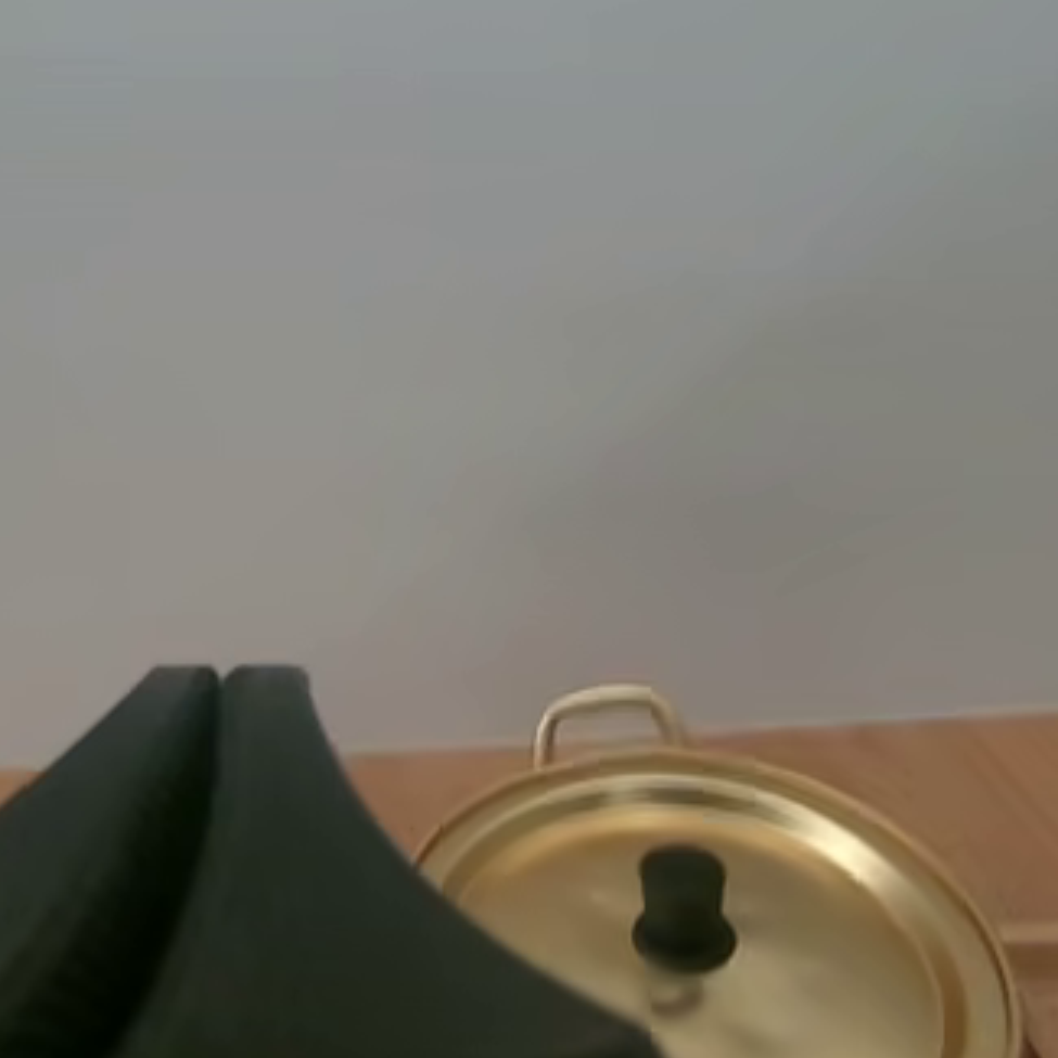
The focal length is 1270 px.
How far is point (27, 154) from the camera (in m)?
0.467
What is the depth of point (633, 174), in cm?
46.7
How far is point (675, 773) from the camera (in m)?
0.421
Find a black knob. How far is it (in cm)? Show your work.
Location: (682, 929)
Edges: (683, 844), (683, 971)
Apparent span = 971 - 844 = 127 px
Physical span ≈ 3.3 cm
Depth = focal length × physical span / apparent span = 1270 × 3.3 / 127 = 33.0 cm
